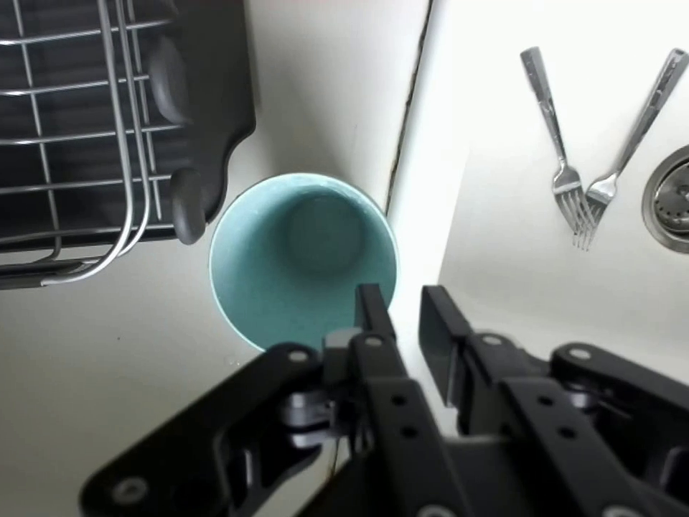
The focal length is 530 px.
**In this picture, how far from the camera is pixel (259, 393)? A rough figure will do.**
Depth: 11 centimeters.

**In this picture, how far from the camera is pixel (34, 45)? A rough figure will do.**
Depth: 33 centimeters.

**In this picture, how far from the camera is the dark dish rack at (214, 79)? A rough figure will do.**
Depth: 35 centimeters.

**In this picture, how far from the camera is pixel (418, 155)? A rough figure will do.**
Depth: 36 centimeters.

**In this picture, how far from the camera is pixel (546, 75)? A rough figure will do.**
Depth: 53 centimeters.

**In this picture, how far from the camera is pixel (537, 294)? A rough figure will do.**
Depth: 56 centimeters.

